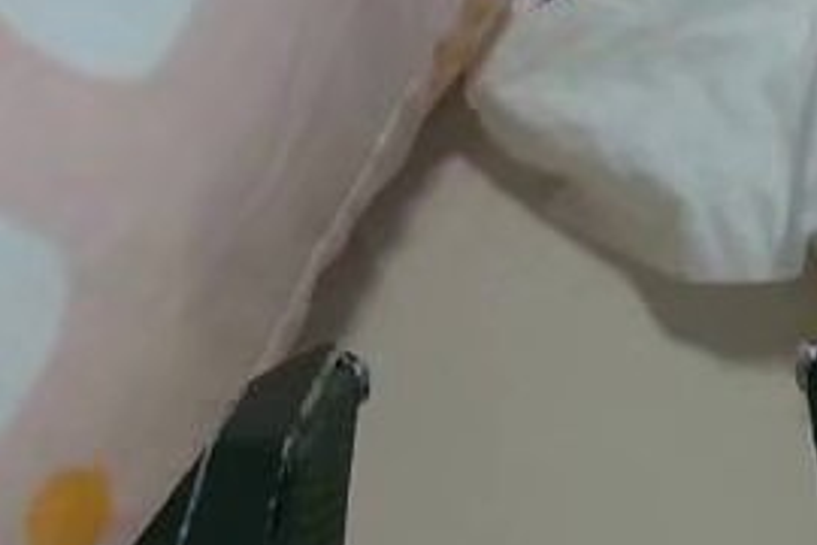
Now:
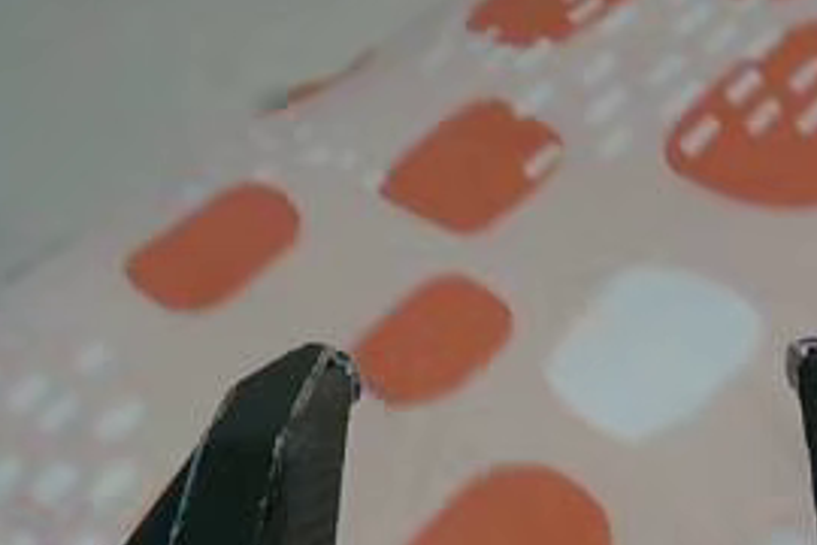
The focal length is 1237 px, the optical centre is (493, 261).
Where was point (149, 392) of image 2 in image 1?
out of view
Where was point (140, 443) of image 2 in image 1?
out of view
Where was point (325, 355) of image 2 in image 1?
on the gripper
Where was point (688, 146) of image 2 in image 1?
out of view
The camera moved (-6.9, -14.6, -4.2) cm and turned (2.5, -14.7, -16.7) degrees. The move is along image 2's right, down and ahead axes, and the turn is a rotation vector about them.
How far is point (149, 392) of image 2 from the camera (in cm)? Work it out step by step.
Same point in image 1: out of view, so can't triangulate
Depth ~ 35.9 cm
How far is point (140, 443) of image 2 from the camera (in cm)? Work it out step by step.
Same point in image 1: out of view, so can't triangulate
Depth ~ 34.6 cm
